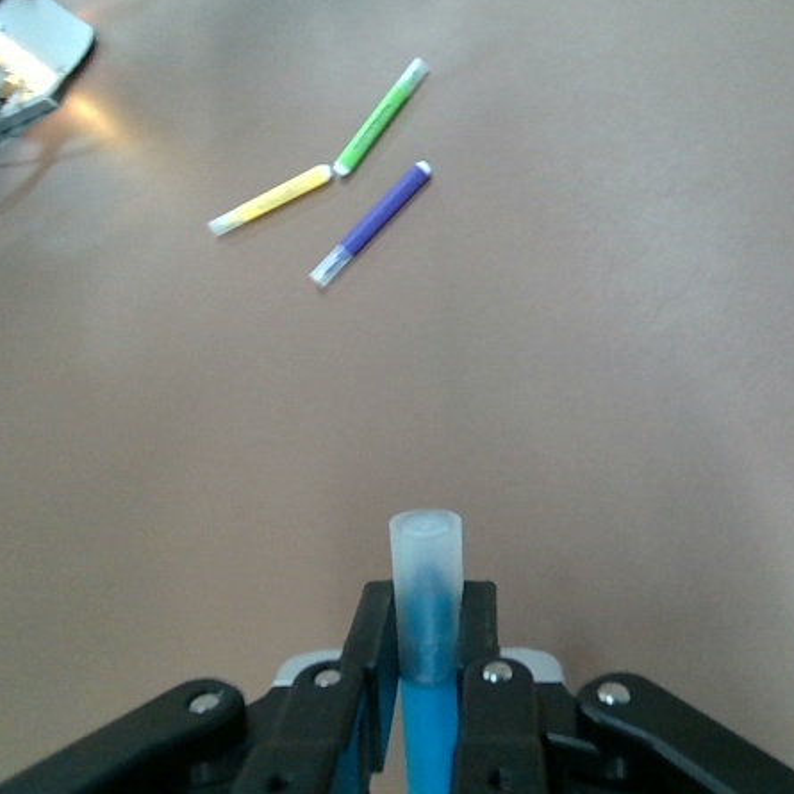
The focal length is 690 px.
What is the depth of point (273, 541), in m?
0.472
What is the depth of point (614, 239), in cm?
46.9
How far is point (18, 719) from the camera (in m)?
0.493
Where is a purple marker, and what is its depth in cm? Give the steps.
Position in the image: (386, 209)
Endpoints: (316, 282), (428, 165)
Size in pixels = sqrt((428 - 316)**2 + (282 - 165)**2) = 162 px
True size ~ 13.2 cm
Distance from the camera = focal length * true size / size in pixels = 690 * 13.2 / 162 = 56.2 cm
